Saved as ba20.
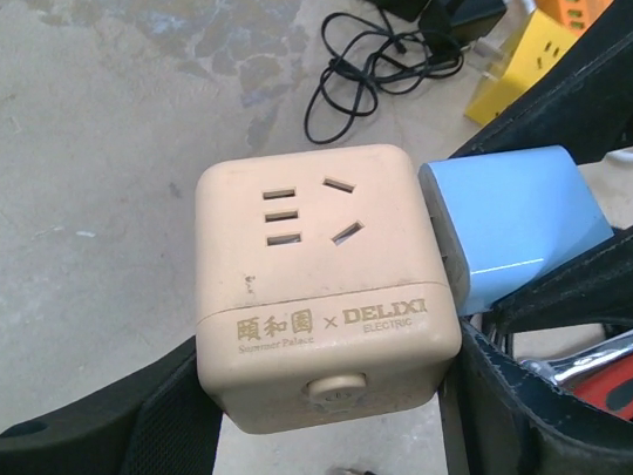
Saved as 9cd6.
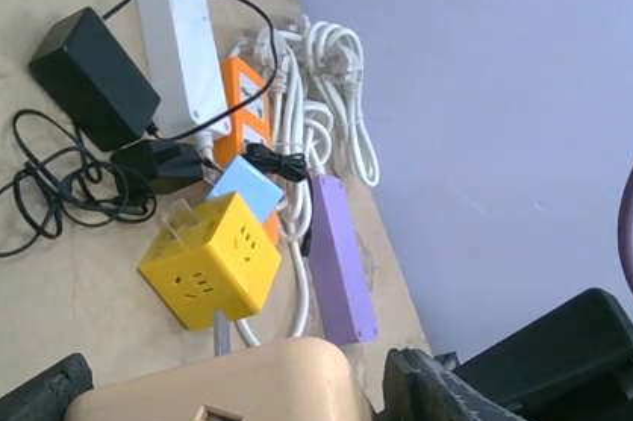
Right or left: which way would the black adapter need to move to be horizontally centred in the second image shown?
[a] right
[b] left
a
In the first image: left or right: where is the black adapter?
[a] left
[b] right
b
